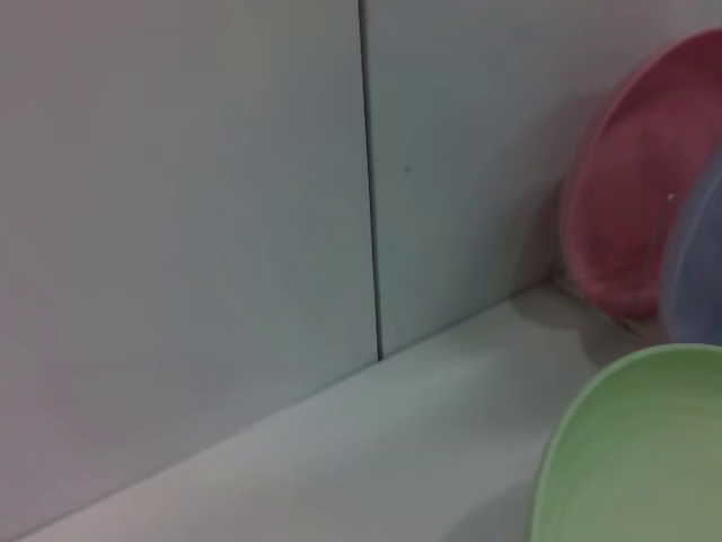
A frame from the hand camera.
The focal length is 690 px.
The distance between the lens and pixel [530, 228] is 51.2 cm.
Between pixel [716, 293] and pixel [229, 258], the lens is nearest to pixel [229, 258].
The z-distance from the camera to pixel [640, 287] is 49.2 cm.
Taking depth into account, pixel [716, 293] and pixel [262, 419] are 30.1 cm apart.
